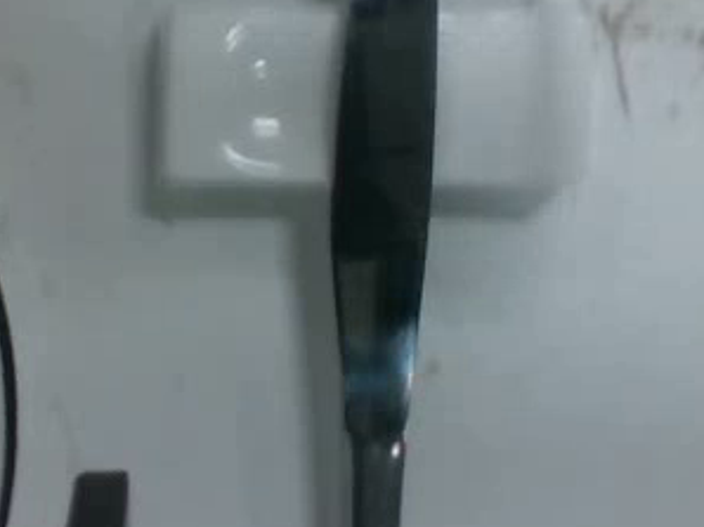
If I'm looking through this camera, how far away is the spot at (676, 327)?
0.259 meters
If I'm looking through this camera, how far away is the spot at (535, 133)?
0.239 meters
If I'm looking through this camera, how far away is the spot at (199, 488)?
0.250 meters
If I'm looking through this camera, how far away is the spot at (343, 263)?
0.239 meters
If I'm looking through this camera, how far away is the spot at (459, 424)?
0.255 meters
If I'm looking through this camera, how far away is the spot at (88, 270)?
0.244 meters
